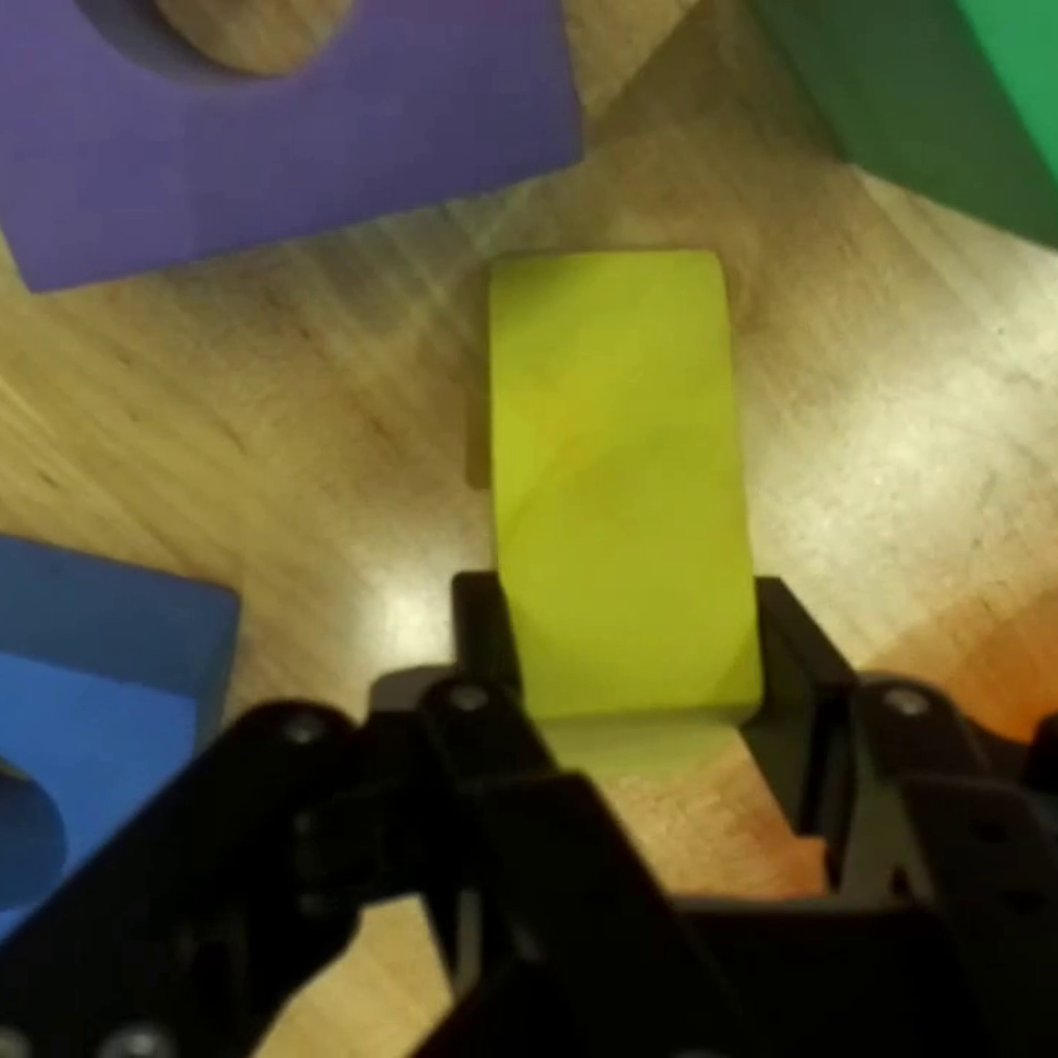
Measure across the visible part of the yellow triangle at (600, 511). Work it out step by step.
True size ≈ 3.7 cm
Edge pixels: (494, 521), (745, 499)
Apparent size = √((745 - 494)² + (521 - 499)²) = 252 px
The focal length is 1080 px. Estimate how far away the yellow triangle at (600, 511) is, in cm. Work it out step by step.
Distance = focal length × true size / apparent size = 1080 × 3.7 / 252 = 15.9 cm
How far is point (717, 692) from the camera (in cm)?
15.1
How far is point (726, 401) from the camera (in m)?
0.163
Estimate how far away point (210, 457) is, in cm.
19.7
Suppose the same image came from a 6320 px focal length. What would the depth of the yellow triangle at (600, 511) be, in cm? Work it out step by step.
Distance = focal length × true size / apparent size = 6320 × 3.7 / 252 = 92.8 cm
